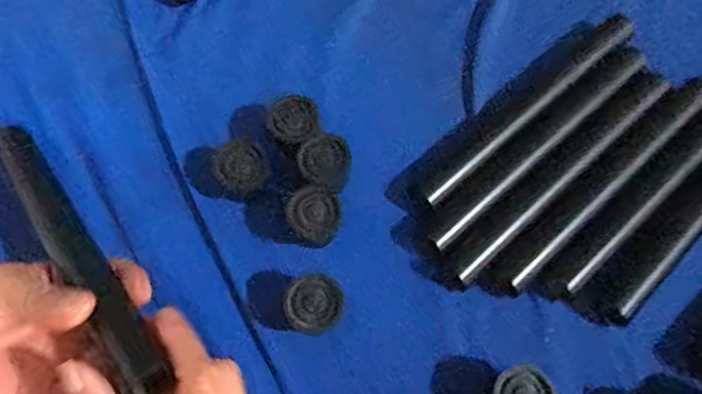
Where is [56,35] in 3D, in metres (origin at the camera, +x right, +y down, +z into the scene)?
(-0.223, -0.122, 0.430)

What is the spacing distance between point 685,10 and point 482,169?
224 mm

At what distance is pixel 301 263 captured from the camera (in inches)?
14.79

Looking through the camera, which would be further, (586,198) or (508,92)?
(508,92)

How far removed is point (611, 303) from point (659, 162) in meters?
0.108

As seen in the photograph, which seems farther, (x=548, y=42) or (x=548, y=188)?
(x=548, y=42)

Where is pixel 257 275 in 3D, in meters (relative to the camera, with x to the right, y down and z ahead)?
(-0.062, 0.052, 0.377)

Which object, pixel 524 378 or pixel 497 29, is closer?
pixel 524 378

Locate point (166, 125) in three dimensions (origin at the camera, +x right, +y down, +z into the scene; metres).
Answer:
(-0.133, -0.052, 0.411)

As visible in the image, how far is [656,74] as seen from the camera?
41.9cm

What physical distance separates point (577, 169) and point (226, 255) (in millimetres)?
245

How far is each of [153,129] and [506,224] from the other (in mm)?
255

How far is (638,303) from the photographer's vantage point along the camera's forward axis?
359 millimetres

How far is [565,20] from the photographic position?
448 mm

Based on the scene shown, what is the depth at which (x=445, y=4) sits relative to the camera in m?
0.452

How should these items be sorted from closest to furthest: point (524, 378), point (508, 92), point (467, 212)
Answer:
point (524, 378) → point (467, 212) → point (508, 92)

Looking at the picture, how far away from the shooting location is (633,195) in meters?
0.382

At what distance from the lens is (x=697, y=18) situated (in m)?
0.445

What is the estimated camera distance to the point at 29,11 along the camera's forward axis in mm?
438

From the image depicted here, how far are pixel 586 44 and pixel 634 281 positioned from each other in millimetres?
181

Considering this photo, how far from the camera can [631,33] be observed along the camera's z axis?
1.417 feet

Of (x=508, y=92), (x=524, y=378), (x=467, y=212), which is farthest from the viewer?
(x=508, y=92)

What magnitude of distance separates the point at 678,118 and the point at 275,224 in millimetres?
294
